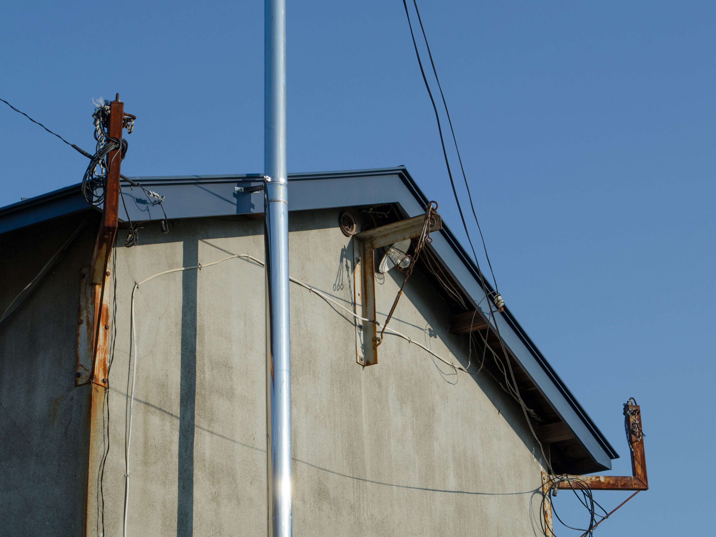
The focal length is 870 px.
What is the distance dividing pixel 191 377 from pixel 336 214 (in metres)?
2.33

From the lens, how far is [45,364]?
553cm

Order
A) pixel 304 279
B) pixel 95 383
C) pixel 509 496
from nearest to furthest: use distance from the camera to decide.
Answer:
pixel 95 383 → pixel 304 279 → pixel 509 496

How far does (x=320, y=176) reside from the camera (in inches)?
277

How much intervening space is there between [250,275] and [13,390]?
1864mm

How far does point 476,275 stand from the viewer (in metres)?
8.67

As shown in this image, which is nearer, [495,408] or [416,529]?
[416,529]

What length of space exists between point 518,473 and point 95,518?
520cm

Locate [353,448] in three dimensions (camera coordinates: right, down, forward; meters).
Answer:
(-0.03, 1.45, 7.07)

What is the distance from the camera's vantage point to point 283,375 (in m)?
5.41

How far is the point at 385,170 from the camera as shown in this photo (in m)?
7.75

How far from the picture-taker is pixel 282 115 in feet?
19.8

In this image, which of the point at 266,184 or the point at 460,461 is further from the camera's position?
the point at 460,461

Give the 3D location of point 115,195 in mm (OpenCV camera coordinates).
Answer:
(-1441, -435, 5215)

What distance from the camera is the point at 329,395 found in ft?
23.0

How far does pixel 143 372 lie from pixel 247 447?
0.94 meters

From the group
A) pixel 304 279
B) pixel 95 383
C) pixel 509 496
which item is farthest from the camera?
pixel 509 496

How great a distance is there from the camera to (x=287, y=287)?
568cm

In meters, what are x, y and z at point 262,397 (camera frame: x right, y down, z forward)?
(-0.69, 0.93, 6.31)

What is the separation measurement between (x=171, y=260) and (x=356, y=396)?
6.84ft

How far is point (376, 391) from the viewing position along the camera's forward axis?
296 inches

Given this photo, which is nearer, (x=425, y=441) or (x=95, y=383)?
(x=95, y=383)

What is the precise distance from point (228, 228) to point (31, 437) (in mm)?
2053
